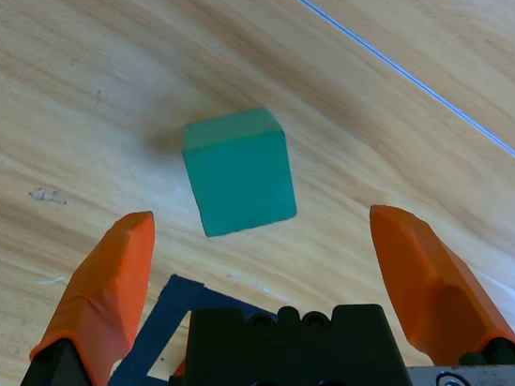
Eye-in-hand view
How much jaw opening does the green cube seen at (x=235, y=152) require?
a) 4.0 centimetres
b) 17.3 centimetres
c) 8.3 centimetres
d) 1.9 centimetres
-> a)
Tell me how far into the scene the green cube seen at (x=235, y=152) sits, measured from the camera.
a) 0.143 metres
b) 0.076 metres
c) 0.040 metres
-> a)
